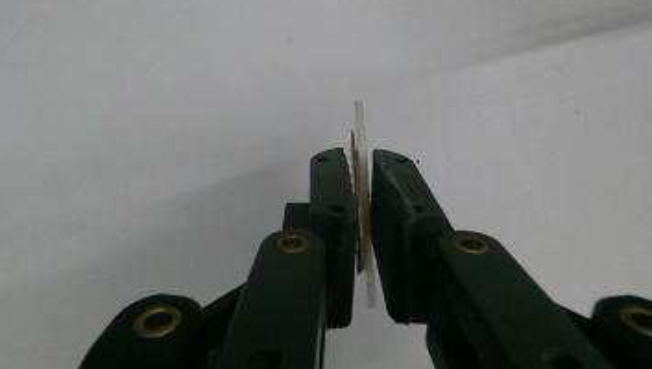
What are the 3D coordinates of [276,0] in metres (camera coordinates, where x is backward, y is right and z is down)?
(-0.180, -0.022, -0.083)

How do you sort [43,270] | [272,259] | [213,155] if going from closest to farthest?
[272,259] → [43,270] → [213,155]

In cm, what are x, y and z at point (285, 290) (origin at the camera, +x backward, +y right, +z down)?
(-6.2, -0.6, 1.6)

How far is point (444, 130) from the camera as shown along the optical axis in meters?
0.177

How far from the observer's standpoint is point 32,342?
0.386ft

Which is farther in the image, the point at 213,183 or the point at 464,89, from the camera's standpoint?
the point at 464,89

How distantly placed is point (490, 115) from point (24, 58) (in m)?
0.192

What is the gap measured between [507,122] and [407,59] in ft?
0.182

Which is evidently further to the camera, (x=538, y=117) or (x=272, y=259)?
(x=538, y=117)

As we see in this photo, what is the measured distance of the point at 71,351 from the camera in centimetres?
11.9

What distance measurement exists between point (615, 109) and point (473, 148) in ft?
0.313

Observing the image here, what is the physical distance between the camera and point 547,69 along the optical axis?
20.6cm

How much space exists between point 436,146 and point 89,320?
14.3cm

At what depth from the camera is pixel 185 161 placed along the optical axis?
14.6 cm

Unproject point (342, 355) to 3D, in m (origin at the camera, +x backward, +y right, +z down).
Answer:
(-0.135, 0.006, 0.058)

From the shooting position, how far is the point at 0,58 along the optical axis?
0.472ft

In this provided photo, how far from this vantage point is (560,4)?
8.94 inches

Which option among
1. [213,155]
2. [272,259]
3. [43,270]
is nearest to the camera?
[272,259]

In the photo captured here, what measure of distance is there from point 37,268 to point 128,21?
3.88 inches

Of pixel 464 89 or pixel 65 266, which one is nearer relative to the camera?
pixel 65 266

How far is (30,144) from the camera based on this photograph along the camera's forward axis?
0.136 metres

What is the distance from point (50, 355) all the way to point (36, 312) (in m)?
0.013

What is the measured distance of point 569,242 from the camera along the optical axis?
17.3 centimetres
